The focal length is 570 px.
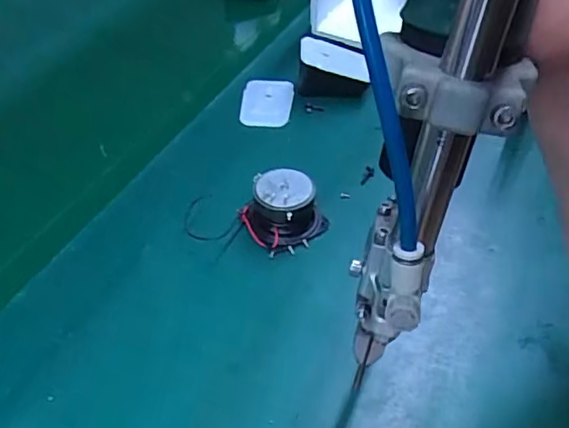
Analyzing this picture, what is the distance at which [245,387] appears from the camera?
337 millimetres

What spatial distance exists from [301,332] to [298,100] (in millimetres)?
237

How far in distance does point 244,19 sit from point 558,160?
2.100 feet

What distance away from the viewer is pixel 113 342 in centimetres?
35.6

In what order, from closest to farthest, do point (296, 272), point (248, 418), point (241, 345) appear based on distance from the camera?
1. point (248, 418)
2. point (241, 345)
3. point (296, 272)

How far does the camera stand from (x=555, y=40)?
16.4 cm

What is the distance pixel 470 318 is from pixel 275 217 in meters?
0.145

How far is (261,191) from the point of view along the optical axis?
0.403 metres

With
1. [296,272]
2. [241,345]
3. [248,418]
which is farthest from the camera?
[296,272]

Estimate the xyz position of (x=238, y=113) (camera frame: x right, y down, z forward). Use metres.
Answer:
(-0.042, -0.091, 0.518)

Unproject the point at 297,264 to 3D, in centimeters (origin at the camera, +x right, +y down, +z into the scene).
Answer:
(0.9, 3.6, 40.3)

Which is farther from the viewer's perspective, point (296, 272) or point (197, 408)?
point (296, 272)

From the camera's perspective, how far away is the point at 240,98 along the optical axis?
1.753ft

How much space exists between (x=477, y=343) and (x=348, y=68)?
0.912 feet

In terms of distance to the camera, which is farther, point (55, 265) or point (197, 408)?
point (55, 265)

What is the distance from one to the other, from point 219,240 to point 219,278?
3.1 cm

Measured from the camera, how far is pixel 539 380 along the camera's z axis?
34.1 centimetres

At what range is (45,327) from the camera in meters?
0.359

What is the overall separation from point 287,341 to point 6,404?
167 mm

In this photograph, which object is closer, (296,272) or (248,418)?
(248,418)

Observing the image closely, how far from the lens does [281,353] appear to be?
1.165ft

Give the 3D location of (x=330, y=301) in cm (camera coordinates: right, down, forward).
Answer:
(3.1, 6.0, 38.8)

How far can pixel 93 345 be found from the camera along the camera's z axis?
0.353 metres
